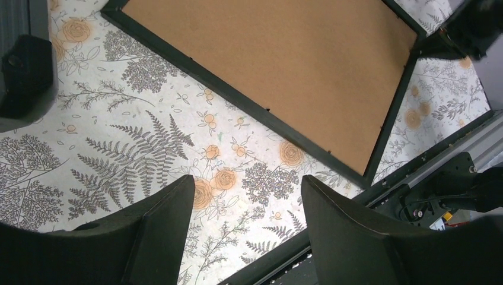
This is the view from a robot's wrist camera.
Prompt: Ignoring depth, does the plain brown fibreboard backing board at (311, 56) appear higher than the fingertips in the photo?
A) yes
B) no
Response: A

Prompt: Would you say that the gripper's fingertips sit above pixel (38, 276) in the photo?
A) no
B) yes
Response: B

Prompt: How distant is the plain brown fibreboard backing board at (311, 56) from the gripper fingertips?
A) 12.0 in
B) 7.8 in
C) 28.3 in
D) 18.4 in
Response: A

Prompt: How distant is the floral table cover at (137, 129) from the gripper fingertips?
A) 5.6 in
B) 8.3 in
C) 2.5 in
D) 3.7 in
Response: B

